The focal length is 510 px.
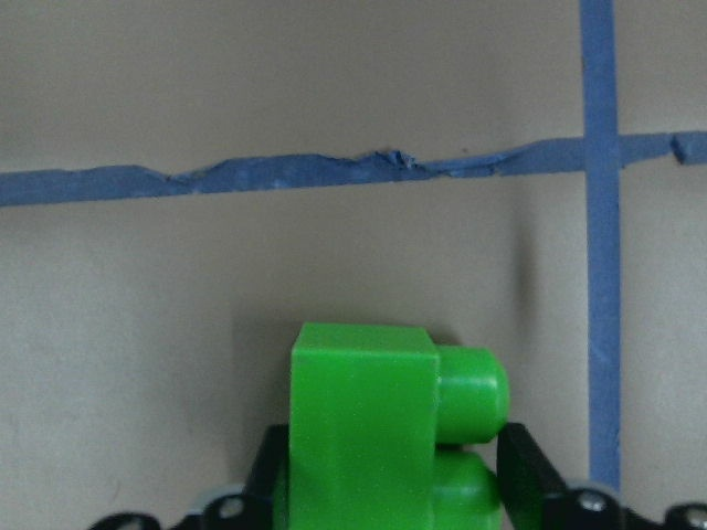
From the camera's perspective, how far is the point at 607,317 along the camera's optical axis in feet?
0.523

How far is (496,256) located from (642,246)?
4.5cm

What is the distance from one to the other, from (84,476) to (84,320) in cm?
5.2

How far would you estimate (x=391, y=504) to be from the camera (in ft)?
0.432

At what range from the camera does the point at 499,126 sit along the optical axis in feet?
0.504

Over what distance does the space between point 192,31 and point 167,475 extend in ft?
0.457

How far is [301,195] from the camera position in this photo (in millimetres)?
156

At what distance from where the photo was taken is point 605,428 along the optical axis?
0.163m

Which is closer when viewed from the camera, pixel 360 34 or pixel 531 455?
pixel 531 455

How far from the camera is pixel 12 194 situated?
15.7 centimetres

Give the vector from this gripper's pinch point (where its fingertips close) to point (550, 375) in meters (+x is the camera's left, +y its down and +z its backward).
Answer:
(-0.049, -0.024, -0.002)

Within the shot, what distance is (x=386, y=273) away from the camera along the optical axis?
0.158 metres

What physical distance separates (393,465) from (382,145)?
9.1 centimetres

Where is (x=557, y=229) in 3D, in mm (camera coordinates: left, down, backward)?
(-60, -10, -157)

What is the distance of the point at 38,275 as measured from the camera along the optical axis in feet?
0.522

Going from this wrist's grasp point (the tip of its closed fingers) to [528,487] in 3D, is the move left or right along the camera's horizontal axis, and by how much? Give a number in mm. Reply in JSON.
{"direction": "right", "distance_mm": 27}

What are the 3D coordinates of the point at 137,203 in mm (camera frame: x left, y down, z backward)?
(68, -18, -157)

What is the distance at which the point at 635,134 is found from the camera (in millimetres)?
153

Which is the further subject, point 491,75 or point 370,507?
point 491,75

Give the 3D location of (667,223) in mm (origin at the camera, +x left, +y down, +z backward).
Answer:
(-94, -12, -156)

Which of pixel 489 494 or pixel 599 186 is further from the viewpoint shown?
pixel 599 186

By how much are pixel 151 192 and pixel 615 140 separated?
14.2 cm

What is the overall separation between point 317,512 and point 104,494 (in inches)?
3.24

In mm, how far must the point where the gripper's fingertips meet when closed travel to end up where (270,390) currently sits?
44
